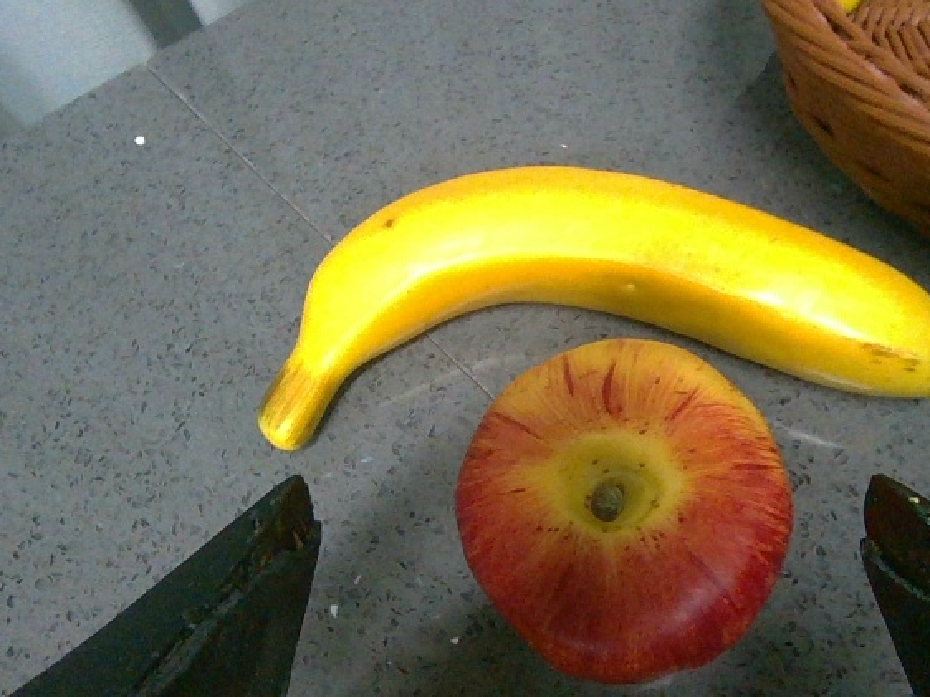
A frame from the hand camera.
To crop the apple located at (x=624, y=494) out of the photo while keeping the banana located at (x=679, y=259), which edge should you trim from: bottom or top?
bottom

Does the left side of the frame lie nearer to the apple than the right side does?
no

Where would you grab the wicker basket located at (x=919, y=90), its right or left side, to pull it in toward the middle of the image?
left

